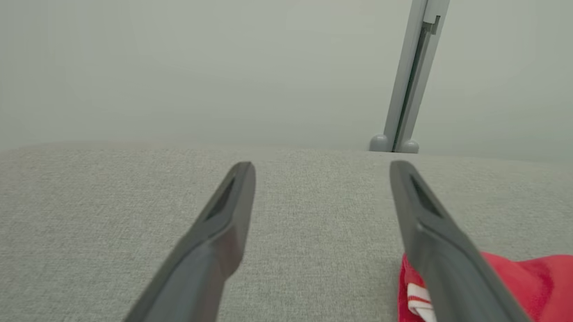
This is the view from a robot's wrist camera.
Compared with point [301, 154], is point [388, 212] farther from the camera? no
Measured from the camera, is point [136, 148] farther than point [500, 60]? no
Give me the range from the camera to point [44, 124]. Maybe 77.4 centimetres.
